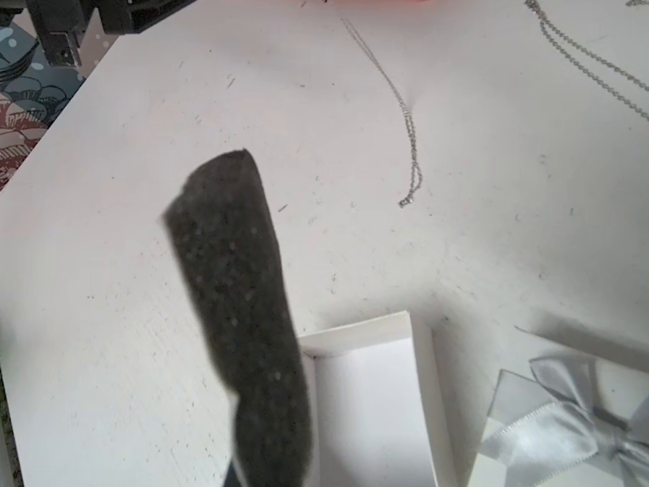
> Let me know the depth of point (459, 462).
24.3cm
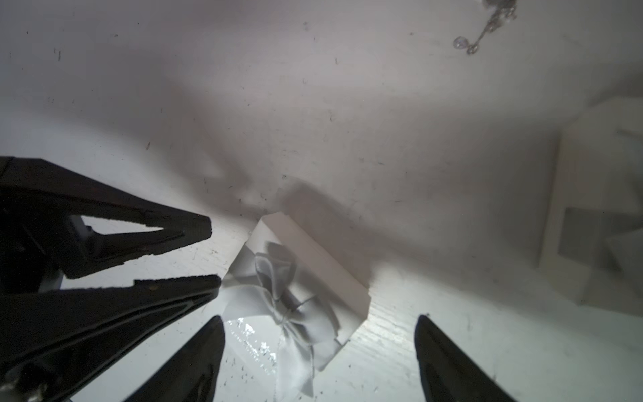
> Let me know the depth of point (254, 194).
16.7cm
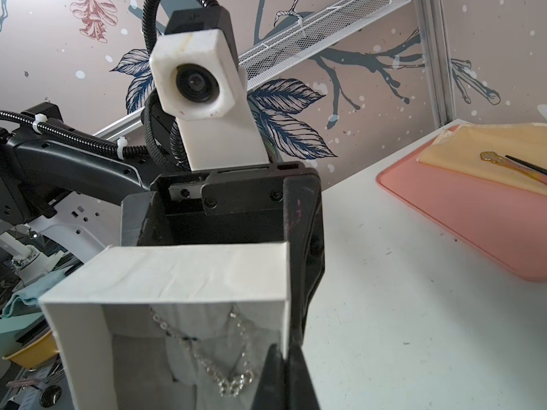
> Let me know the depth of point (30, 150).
29.4cm
